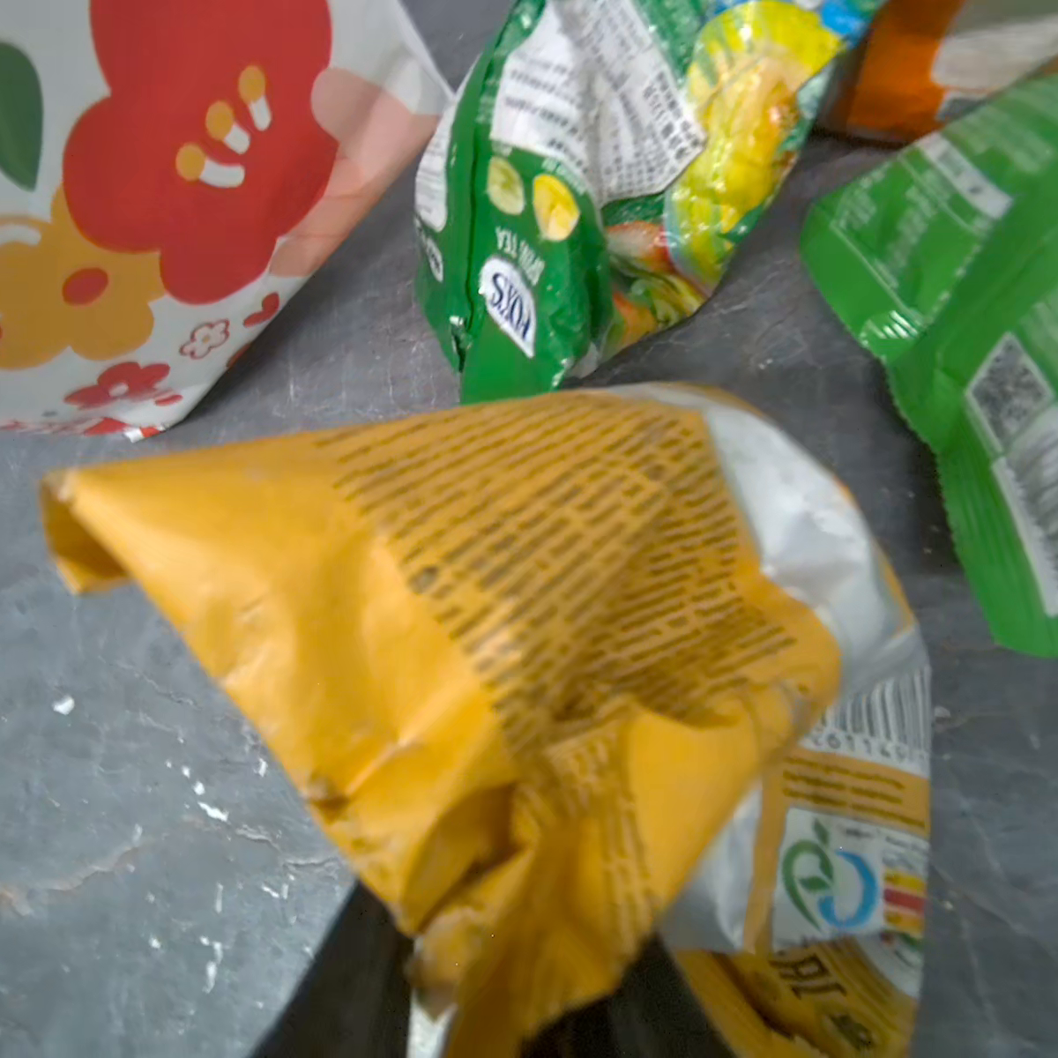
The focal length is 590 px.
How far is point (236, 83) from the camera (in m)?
0.163
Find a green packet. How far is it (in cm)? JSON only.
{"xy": [622, 130], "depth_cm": 14.2}
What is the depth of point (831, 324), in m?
0.170
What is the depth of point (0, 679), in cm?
27.0
